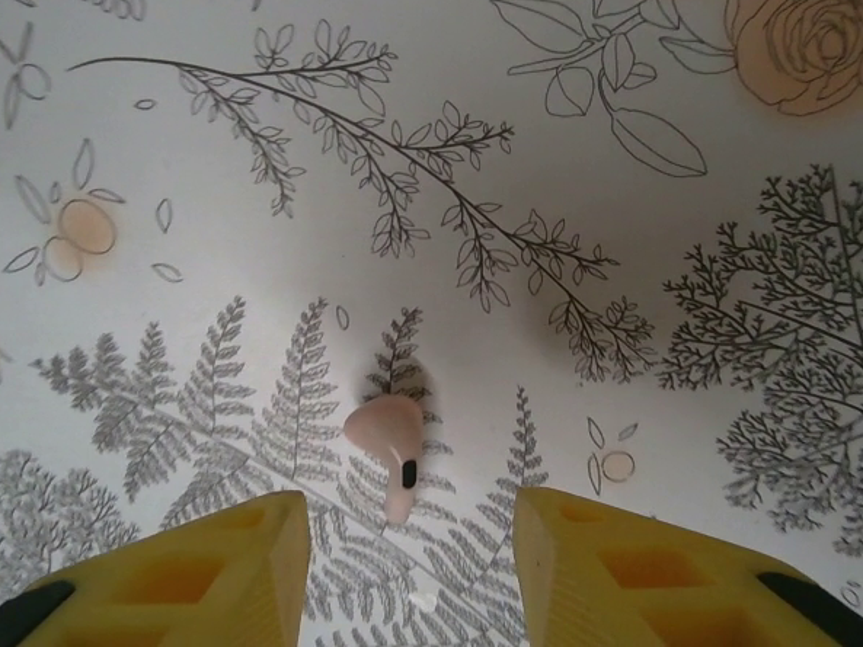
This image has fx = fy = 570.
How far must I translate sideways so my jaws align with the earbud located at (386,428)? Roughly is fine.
5 millimeters left
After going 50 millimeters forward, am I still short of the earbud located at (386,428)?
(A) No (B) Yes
A
